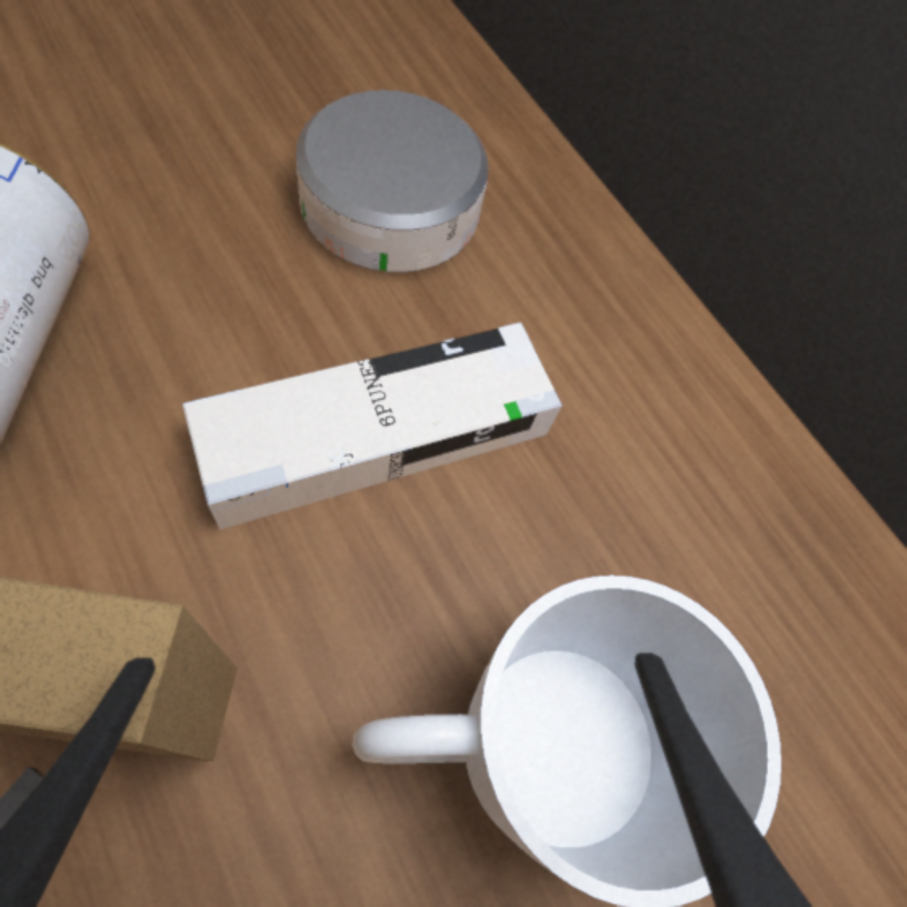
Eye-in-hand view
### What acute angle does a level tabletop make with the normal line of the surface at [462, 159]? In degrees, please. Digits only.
90

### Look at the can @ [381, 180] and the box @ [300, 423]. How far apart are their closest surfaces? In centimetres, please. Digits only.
5.2

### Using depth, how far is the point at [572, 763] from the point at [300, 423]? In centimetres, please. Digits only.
15.0

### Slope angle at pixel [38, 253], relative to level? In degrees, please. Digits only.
69

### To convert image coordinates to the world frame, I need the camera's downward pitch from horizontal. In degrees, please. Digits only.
63

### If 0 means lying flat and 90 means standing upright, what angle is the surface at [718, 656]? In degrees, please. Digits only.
87

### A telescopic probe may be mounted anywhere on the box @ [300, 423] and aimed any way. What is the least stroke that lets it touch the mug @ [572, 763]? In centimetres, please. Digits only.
7.5

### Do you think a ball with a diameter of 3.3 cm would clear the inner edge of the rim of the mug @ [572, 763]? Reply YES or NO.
YES

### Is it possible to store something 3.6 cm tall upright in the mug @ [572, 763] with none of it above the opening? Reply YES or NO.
YES

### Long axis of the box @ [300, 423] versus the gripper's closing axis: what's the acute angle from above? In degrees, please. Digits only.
20

